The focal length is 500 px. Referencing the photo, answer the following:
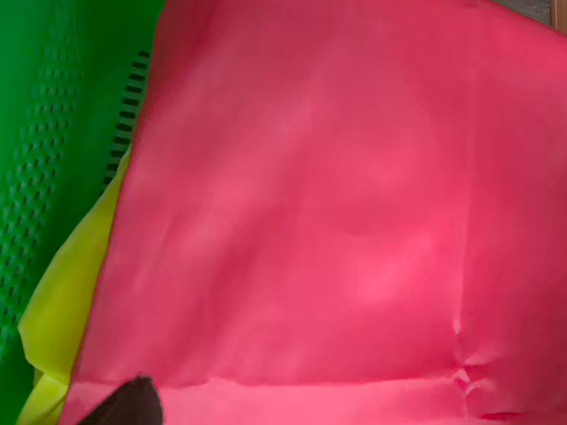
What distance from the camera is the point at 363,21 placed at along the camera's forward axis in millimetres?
194

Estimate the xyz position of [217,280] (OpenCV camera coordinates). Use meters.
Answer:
(-0.021, 0.021, 0.194)

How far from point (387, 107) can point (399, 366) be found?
0.315ft

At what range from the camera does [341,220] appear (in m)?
0.194

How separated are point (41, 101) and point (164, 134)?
0.053m

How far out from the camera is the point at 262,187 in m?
0.192

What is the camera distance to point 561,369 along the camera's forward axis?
0.231 metres

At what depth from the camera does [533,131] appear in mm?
228

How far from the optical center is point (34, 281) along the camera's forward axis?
0.845 feet

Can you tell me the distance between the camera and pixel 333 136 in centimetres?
19.1

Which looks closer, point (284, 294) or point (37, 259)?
point (284, 294)

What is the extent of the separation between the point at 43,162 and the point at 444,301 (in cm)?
17.5

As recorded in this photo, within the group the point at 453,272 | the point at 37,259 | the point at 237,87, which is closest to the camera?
the point at 237,87

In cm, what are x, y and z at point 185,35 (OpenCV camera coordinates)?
(-3.6, -6.2, 19.1)

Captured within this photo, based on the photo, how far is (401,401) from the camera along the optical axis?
0.206 m

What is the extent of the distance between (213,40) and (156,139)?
0.127ft

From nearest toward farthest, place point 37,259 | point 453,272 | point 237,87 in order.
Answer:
point 237,87 → point 453,272 → point 37,259

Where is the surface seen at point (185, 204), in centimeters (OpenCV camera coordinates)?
(-3.3, -0.4, 19.3)

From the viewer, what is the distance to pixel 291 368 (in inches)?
7.71

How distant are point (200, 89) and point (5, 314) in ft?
0.383

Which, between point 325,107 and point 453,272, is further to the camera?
point 453,272

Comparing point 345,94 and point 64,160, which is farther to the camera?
point 64,160
